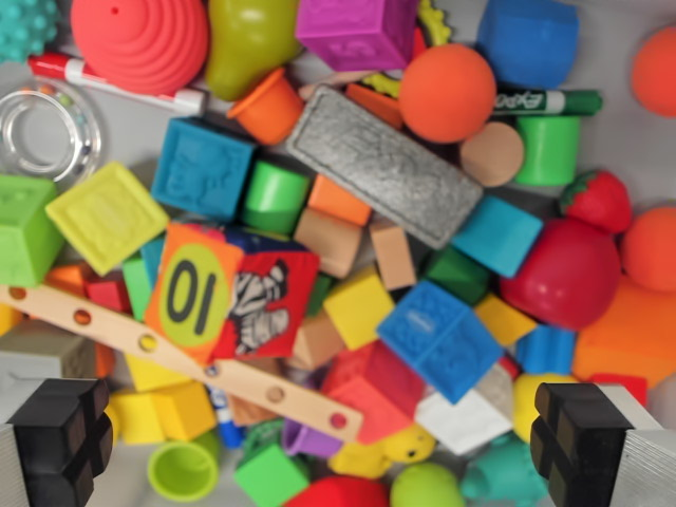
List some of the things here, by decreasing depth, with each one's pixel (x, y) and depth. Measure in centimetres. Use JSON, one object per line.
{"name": "green plastic cup", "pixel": [179, 471], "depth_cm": 45.7}
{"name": "yellow square block", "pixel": [138, 418], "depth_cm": 43.5}
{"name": "yellow square block", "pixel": [146, 375], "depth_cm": 42.5}
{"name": "yellow square block", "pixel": [185, 411], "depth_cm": 41.9}
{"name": "blue block", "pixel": [546, 349], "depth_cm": 40.9}
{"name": "yellow square block", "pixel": [506, 323], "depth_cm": 40.0}
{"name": "wooden strip with holes", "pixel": [75, 314], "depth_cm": 39.6}
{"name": "yellow square block", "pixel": [358, 304], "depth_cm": 39.0}
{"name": "orange ball", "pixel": [649, 246], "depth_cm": 38.1}
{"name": "green marker", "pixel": [521, 101], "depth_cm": 38.1}
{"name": "red marker", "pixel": [186, 101], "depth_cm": 37.6}
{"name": "blue block", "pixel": [499, 235], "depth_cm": 37.6}
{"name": "yellow square block", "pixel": [108, 217], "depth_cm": 35.5}
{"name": "blue block", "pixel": [203, 169], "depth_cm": 35.3}
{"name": "gray rectangular block", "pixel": [427, 195], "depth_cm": 34.8}
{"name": "blue block", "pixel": [439, 336], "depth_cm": 34.7}
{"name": "blue block", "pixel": [526, 43], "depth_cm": 33.8}
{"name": "orange ball", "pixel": [448, 94], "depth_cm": 32.3}
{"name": "purple cube", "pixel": [349, 35], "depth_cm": 31.1}

